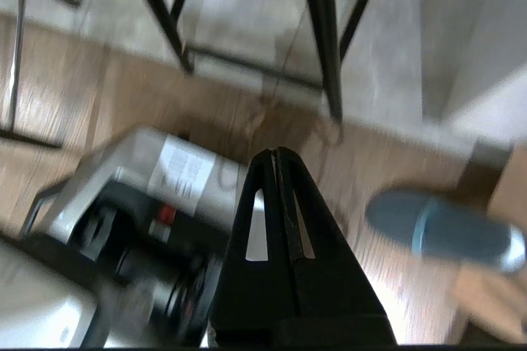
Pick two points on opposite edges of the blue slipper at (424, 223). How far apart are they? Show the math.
Physical size ≈ 28.6 cm
Endpoints: (368, 204), (526, 259)
Size in the image = √((526 - 368)² + (259 - 204)²) = 167 px
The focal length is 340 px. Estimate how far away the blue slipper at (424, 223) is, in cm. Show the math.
Distance from the camera = focal length · physical size / size in the image = 340 · 28.6 / 167 = 58.2 cm
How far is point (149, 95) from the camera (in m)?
0.90
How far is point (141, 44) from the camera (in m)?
0.92
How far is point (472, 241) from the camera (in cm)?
54.6
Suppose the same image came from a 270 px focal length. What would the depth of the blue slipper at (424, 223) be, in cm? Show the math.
Distance from the camera = focal length · physical size / size in the image = 270 · 28.6 / 167 = 46.2 cm
